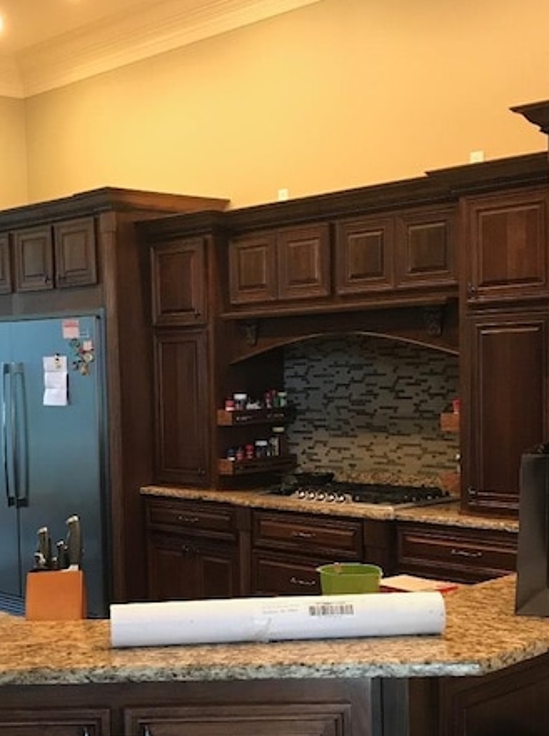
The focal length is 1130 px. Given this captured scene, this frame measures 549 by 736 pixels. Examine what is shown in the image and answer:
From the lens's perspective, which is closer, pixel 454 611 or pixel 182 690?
pixel 182 690

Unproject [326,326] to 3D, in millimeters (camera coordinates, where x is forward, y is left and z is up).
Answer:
(5131, -227, 182)

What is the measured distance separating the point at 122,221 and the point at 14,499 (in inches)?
62.0

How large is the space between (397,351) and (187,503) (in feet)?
3.94

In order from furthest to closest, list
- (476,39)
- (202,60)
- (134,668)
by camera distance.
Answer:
(202,60), (476,39), (134,668)

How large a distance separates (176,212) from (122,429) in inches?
44.0

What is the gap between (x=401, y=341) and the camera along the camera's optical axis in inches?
197

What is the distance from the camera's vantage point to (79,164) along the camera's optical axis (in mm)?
6495

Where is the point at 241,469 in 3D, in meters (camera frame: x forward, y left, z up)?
(5.35, 0.16, -0.48)

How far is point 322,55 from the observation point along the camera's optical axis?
5.38 m

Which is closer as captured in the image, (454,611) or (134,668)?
(134,668)

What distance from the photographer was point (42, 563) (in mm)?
2338

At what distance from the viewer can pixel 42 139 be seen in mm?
6734

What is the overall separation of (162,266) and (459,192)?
5.40 feet

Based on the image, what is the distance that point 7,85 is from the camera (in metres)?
6.73

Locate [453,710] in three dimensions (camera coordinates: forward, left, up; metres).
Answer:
(2.08, -0.33, -0.63)

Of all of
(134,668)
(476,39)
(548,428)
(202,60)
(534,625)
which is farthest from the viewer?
(202,60)

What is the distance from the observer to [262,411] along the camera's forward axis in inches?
217

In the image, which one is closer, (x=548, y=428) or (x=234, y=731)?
(x=234, y=731)

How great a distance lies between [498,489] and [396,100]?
182cm

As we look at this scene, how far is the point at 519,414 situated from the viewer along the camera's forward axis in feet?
14.0

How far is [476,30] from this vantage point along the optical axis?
4842mm

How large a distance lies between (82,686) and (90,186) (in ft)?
16.1
